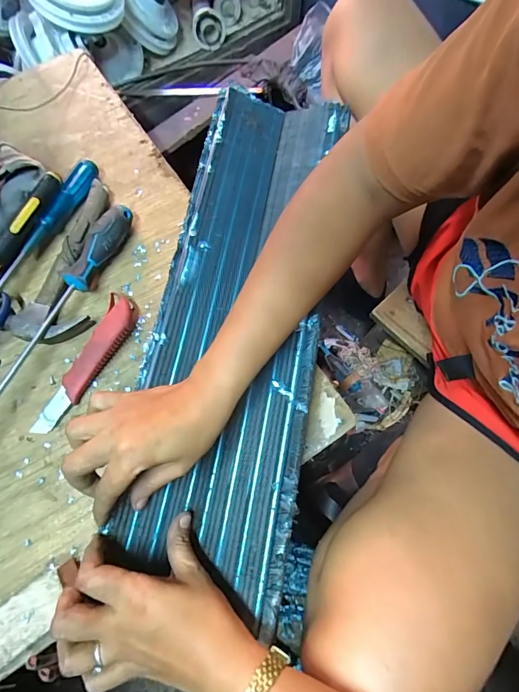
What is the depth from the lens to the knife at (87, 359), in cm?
40.2
